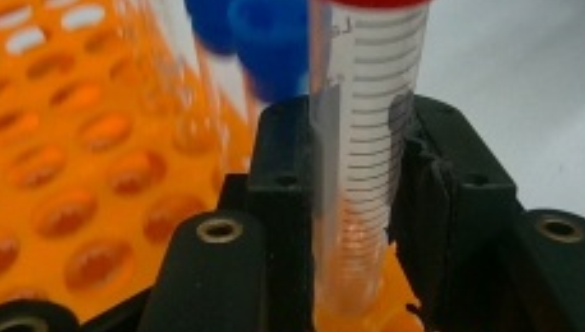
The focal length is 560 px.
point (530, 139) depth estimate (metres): 0.23
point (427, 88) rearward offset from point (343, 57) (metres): 0.20
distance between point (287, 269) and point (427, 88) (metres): 0.19
